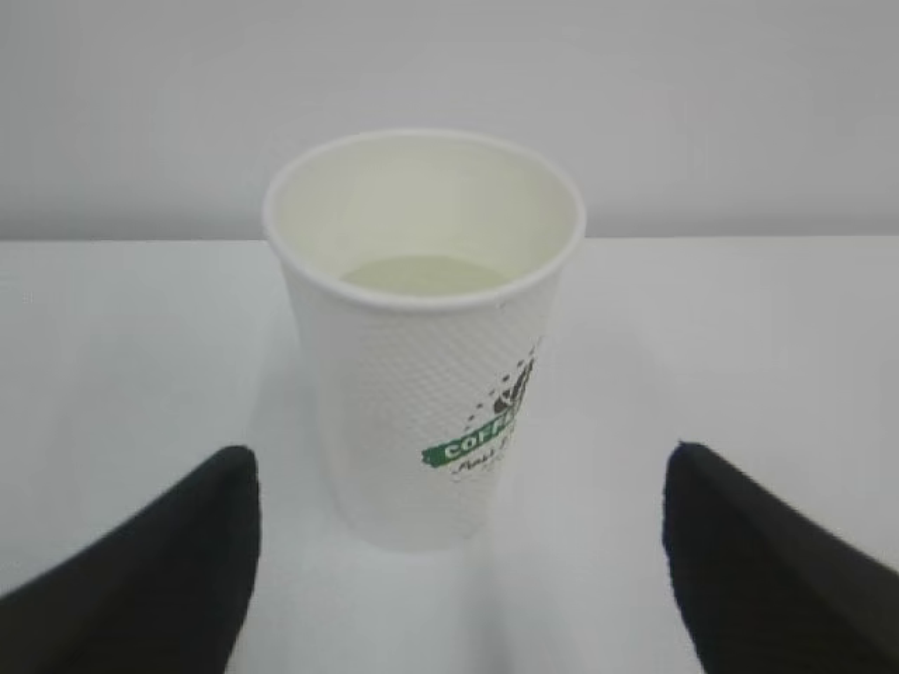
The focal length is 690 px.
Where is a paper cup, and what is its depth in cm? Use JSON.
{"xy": [423, 365], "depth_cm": 15.8}
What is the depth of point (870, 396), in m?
0.293
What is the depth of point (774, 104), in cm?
37.0
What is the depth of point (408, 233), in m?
0.223
